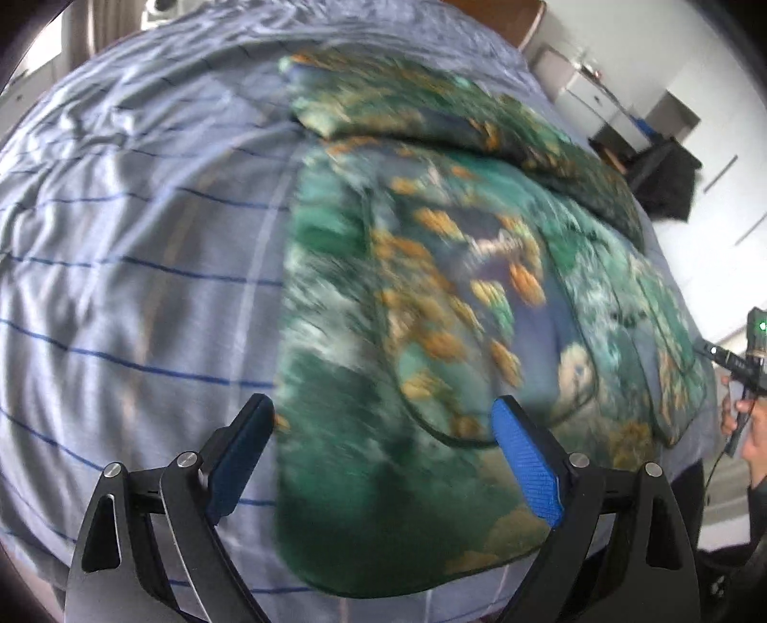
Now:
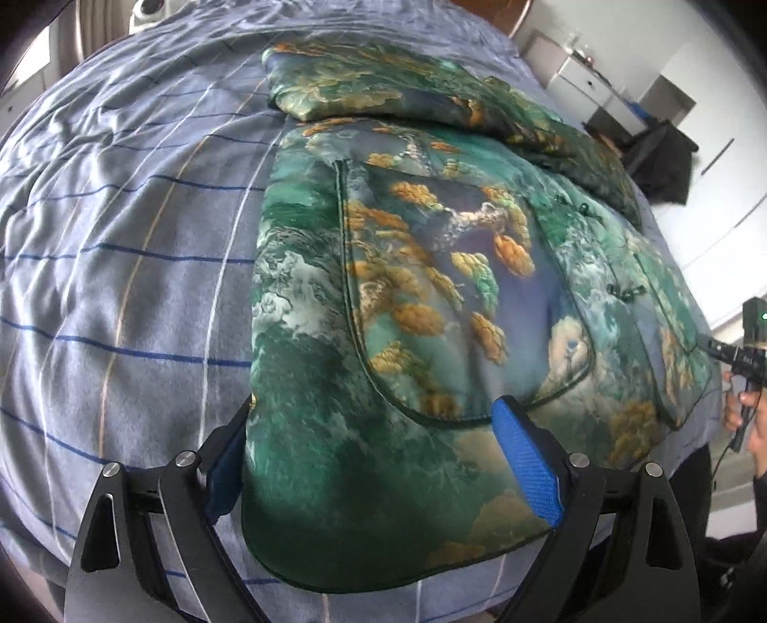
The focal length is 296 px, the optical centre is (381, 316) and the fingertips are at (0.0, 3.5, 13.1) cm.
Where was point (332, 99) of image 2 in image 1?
[356, 119]
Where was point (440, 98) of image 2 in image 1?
[458, 120]
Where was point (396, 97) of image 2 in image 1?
[417, 118]
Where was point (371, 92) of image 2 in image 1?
[393, 113]
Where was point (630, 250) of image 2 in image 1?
[633, 274]
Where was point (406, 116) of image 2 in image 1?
[426, 138]
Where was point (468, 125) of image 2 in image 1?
[486, 150]
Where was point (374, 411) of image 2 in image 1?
[405, 435]
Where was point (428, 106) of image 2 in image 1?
[447, 129]
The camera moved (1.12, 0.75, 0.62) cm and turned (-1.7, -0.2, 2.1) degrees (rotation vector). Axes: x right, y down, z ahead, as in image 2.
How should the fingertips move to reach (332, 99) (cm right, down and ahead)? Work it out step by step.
Match in image 1: (356, 119)
Lens distortion: too large to triangulate
Depth ≈ 17.0 cm
Right of the camera ≈ -3.5 cm
Down from the camera ≈ -15.8 cm
Offset = (right, down, depth) − fingertips = (-3.5, -15.8, 17.0) − (0.0, 3.5, 13.1) = (-3.5, -19.3, 3.9) cm
Between the fingers? no
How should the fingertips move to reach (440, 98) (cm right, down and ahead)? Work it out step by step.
Match in image 1: (458, 120)
Lens distortion: too large to triangulate
Depth ≈ 21.8 cm
Right of the camera ≈ 5.6 cm
Down from the camera ≈ -20.5 cm
Offset = (right, down, depth) − fingertips = (5.6, -20.5, 21.8) − (0.0, 3.5, 13.1) = (5.6, -24.0, 8.7) cm
Between the fingers? no
